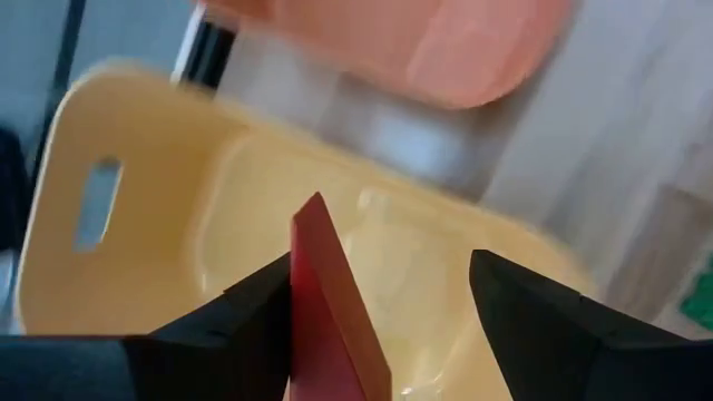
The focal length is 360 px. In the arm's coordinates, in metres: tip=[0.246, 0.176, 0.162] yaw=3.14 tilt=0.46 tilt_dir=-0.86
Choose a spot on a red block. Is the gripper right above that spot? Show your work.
Red block: pixel (334, 295)
Where the gripper would land: (442, 229)
Error right in the image ~ -0.007 m
Error up in the image ~ -0.003 m
Image right, in the arm's axes = (cos(yaw), sin(yaw)) = (cos(3.14), sin(3.14)) = (-1.000, 0.002)
Image up, in the arm's axes = (-sin(yaw), cos(yaw)) = (-0.002, -1.000)
Move = error right * image right + error up * image up = -0.007 * (-1.000, 0.002) + (-0.003) * (-0.002, -1.000) = (0.007, 0.003) m
New position = tip + move = (0.246, 0.176) + (0.007, 0.003) = (0.253, 0.179) m
Length of the move = sqrt(0.007**2 + 0.003**2) = 0.008 m
Lined up (within 0.02 m)? 0.008 < 0.02, so yes
